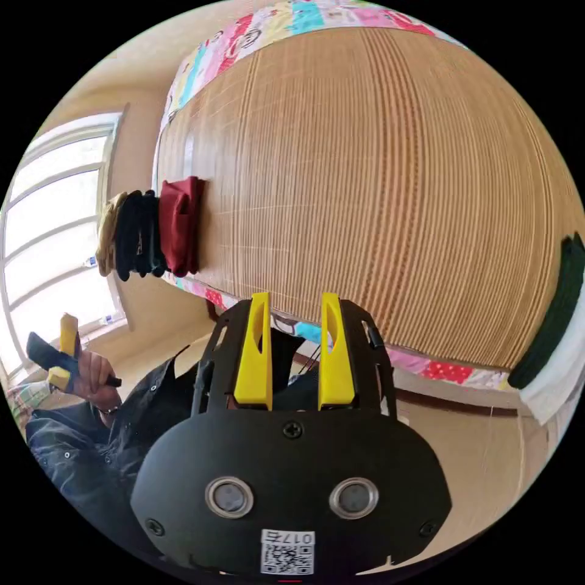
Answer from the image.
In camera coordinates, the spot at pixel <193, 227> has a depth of 28.9 cm.
